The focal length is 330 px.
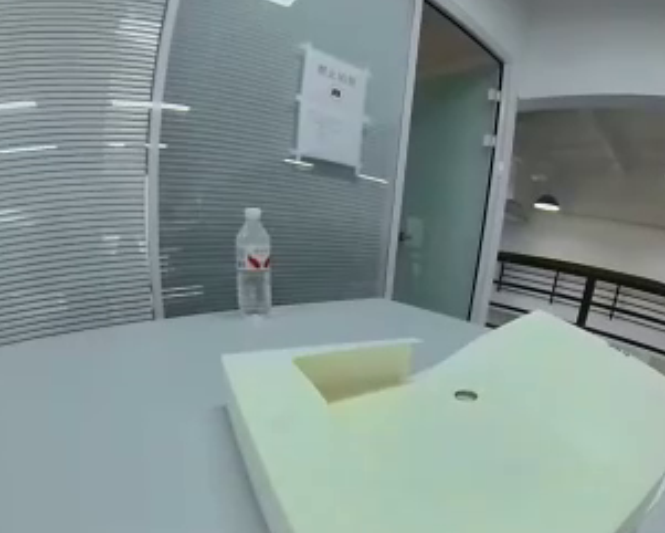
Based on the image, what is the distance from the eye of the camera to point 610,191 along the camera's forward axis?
3.494 m

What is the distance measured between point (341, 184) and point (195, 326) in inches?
41.34

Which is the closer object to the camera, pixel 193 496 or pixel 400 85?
pixel 193 496

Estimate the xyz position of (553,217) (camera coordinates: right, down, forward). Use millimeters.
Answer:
(3119, -895, 4379)

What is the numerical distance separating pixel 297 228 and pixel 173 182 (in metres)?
0.508

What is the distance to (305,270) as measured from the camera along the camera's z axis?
4.897 ft

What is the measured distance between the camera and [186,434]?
27.2 cm

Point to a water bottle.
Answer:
(255, 266)

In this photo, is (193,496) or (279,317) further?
(279,317)

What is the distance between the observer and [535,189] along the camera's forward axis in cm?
420.8

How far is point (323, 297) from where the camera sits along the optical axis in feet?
5.119

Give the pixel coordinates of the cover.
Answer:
(465, 447)

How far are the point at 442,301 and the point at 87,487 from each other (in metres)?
2.286

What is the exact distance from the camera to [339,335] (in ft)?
2.051

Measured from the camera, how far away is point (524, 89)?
220.6 cm

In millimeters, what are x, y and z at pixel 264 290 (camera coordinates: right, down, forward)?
(-143, 47, 713)

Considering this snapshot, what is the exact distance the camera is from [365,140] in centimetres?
158.6

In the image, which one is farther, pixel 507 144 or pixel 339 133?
pixel 507 144

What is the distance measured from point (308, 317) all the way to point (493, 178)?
2.024m
